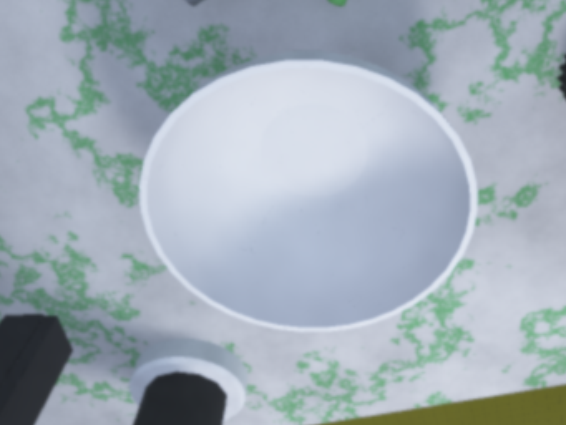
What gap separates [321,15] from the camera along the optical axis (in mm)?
242

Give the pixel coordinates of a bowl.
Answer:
(309, 193)

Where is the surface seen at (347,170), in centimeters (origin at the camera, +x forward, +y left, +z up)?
(29.0, -3.8, 2.5)

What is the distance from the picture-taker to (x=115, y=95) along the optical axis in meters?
0.279

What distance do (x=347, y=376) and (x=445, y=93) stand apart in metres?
0.253

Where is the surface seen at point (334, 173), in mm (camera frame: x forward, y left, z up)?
(292, -31, 23)

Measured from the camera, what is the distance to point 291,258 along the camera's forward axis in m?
0.304

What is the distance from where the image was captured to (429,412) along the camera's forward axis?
2069mm

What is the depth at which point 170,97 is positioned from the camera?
27.6cm

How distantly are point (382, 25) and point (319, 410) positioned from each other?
0.336m

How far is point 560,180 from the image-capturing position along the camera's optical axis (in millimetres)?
285

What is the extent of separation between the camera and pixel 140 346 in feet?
1.335

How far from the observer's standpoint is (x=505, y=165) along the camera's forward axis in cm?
28.3
